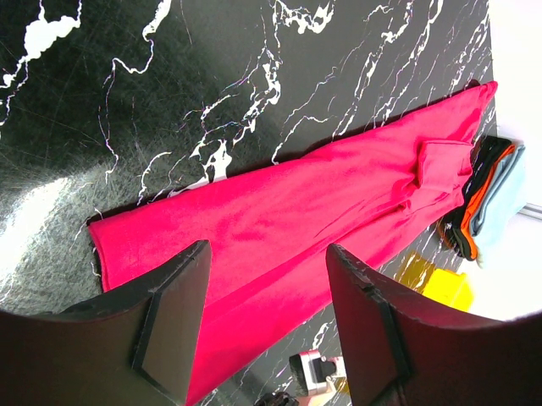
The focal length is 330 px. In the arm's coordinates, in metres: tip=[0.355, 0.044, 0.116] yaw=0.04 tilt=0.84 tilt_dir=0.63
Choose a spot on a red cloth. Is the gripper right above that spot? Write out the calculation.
Red cloth: pixel (367, 190)
Spot straight below the gripper: (161, 185)
Offset right in the image ≈ 0.241 m
Offset up in the image ≈ -0.065 m
Image right, in the arm's axes = (cos(yaw), sin(yaw)) = (cos(0.04), sin(0.04)) = (0.999, 0.040)
Image up, in the arm's axes = (-sin(yaw), cos(yaw)) = (-0.040, 0.999)
Move = offset right × image right + offset up × image up = 0.241 × (0.999, 0.040) + (-0.065) × (-0.040, 0.999) = (0.243, -0.055) m
Goal = tip + move = (0.355, 0.044) + (0.243, -0.055) = (0.598, -0.011) m
Length of the move = √(0.243² + (-0.055)²) = 0.249 m
Lined up (within 0.02 m)? 0.249 ≥ 0.02, so no
